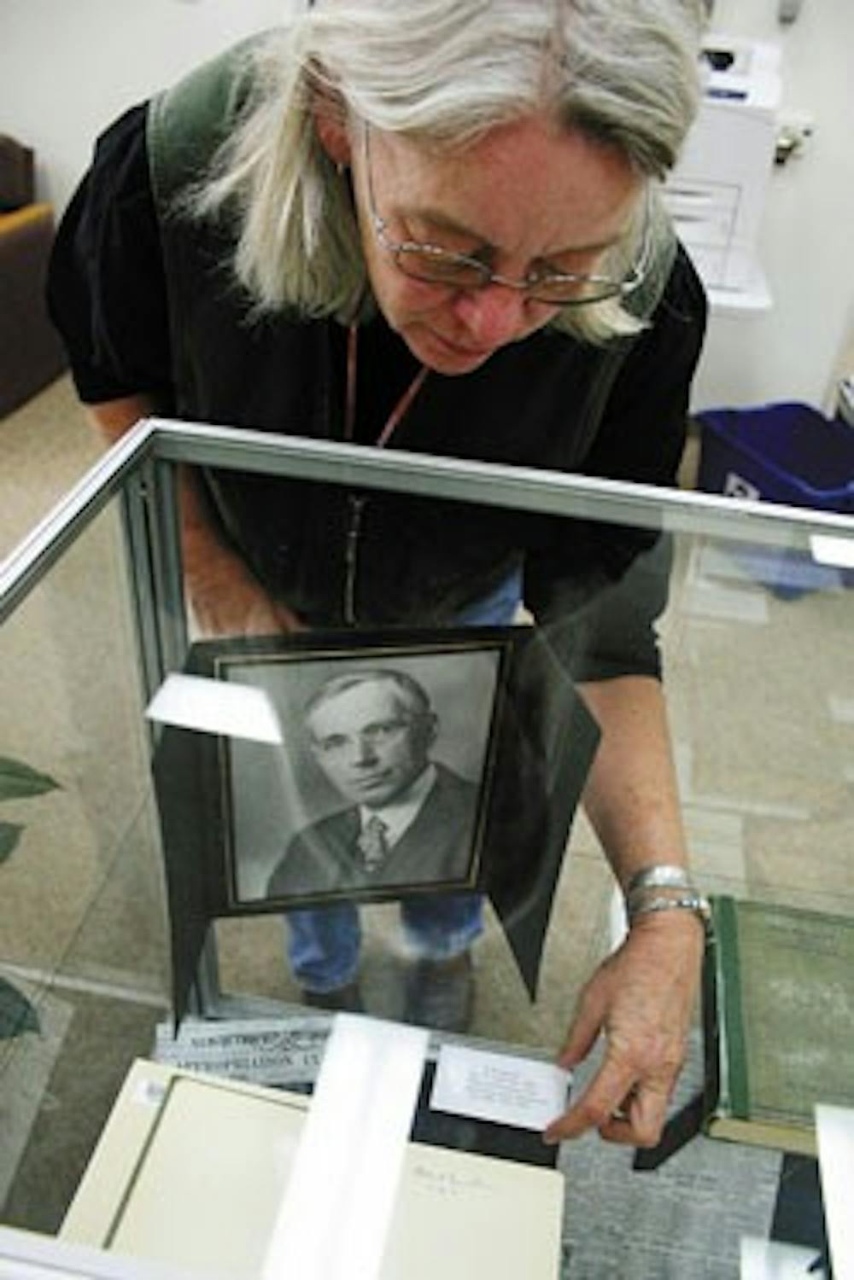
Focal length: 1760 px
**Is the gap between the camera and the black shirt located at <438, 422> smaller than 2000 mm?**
yes

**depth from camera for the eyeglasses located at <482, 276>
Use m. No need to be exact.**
about 0.96 m

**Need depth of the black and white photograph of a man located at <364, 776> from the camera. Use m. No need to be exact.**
about 1.18 m

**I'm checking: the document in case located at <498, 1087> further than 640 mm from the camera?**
yes

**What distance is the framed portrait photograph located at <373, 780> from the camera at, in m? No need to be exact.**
about 1.18 m

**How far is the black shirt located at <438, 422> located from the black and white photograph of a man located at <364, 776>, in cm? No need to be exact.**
about 24 cm

